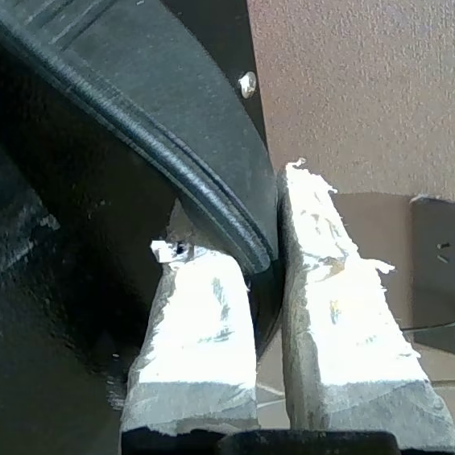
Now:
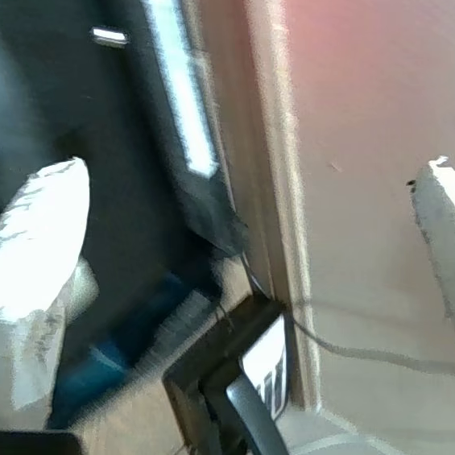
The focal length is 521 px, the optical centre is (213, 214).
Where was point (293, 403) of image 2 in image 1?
hidden
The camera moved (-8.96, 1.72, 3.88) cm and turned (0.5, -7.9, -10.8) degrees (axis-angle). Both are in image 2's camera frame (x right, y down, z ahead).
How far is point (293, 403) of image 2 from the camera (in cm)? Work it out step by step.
In image 1: hidden, so can't triangulate
Estimated depth ≈ 75.7 cm
